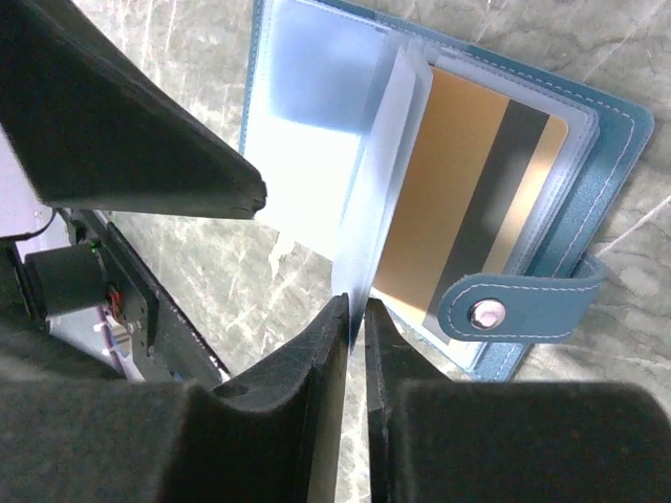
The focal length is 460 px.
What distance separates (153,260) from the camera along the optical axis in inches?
15.63

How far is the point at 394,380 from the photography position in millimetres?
79

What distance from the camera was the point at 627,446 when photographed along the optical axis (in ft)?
0.094

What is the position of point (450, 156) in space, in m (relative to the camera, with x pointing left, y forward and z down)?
(-0.037, 0.143, -0.030)

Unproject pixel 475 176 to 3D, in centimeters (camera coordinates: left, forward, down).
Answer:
(-4.4, 14.0, -2.4)

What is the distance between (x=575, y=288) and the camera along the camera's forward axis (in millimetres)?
118

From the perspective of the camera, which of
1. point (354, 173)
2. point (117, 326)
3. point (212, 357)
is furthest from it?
point (117, 326)

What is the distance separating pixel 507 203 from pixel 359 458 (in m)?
0.163

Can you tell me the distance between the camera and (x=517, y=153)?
0.130 metres

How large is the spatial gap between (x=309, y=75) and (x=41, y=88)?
3.60 inches

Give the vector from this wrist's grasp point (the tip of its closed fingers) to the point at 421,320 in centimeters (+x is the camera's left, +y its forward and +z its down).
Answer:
(-2.6, 2.0, 0.8)

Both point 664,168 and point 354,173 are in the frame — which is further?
point 354,173

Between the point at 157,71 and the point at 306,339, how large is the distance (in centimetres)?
27.4

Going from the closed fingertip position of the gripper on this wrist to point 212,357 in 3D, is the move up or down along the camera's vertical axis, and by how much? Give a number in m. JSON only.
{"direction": "down", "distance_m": 0.061}

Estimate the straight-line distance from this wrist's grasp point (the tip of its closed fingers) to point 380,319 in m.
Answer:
0.031

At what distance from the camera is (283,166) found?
0.201 metres

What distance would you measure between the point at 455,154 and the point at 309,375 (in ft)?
0.296

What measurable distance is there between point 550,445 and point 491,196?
11.8cm

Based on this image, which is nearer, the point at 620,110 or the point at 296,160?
the point at 620,110

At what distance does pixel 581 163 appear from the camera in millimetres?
119

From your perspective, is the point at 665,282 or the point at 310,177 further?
the point at 310,177

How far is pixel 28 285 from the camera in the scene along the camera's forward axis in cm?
41.4

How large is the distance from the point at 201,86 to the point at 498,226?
0.680 ft

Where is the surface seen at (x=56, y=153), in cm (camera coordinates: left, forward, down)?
(8.5, 14.5, -3.0)

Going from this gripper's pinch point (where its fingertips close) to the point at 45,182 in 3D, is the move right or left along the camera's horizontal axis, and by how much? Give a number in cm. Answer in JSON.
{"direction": "left", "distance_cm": 9.9}

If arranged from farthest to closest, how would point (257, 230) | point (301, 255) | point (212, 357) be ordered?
point (212, 357)
point (257, 230)
point (301, 255)

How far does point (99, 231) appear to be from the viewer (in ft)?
1.528
